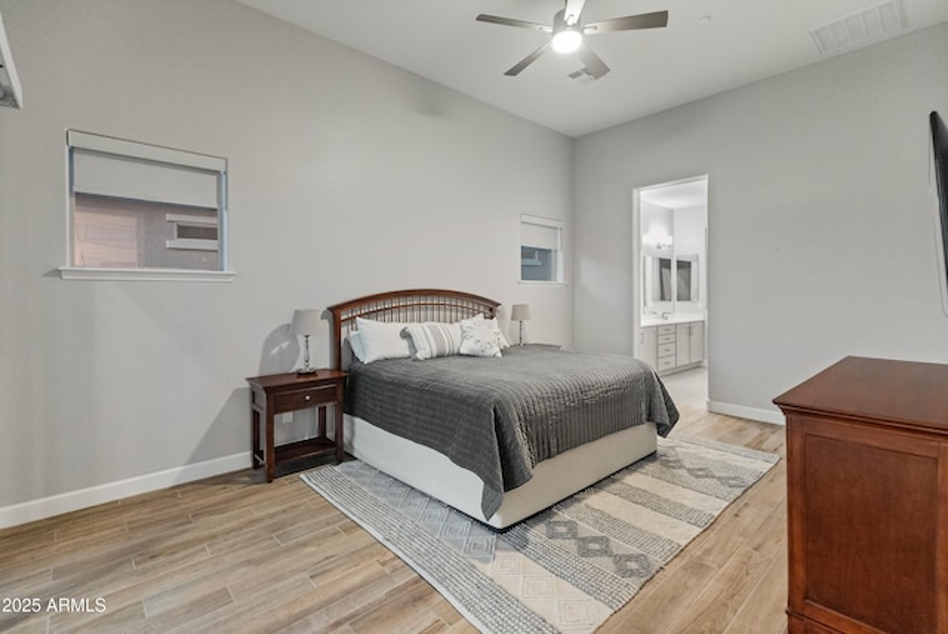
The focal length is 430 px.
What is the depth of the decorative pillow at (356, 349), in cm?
349.4
